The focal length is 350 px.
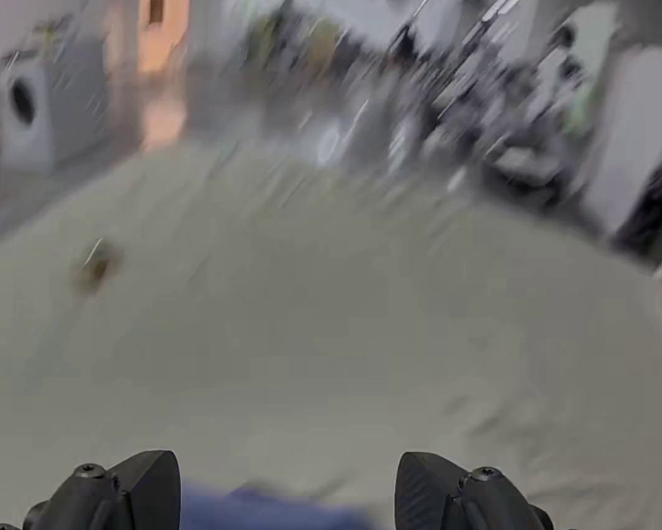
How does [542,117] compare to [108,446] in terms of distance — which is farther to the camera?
[542,117]

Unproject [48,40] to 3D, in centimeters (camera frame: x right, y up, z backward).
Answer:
(-158.6, 139.9, -134.5)

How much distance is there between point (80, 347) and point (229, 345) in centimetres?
21.6

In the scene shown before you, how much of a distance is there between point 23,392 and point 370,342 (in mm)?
500

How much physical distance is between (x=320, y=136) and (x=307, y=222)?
10.033 ft

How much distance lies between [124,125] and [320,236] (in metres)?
3.44

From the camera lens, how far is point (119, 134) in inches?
110.25

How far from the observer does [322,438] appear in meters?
0.38

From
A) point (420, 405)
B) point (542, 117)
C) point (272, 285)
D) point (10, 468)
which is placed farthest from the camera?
point (542, 117)

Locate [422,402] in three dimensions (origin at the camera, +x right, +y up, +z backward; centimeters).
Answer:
(13.0, -18.6, -45.3)

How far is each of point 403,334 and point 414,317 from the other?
5.6 cm

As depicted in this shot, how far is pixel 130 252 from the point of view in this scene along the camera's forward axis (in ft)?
1.92

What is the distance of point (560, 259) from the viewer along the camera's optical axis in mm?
1020

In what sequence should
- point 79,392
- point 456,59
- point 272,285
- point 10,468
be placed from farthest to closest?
1. point 456,59
2. point 272,285
3. point 79,392
4. point 10,468

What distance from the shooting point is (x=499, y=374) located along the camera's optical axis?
52.8cm

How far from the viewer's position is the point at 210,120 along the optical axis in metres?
3.53

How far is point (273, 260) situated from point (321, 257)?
0.320 ft

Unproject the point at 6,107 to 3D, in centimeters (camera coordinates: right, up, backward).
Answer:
(-204.5, 111.5, -147.7)

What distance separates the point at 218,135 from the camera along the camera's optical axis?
3107 mm

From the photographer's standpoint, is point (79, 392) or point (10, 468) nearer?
point (10, 468)

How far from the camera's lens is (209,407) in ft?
1.24

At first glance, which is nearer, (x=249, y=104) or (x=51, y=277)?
(x=51, y=277)

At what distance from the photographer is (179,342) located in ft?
1.46
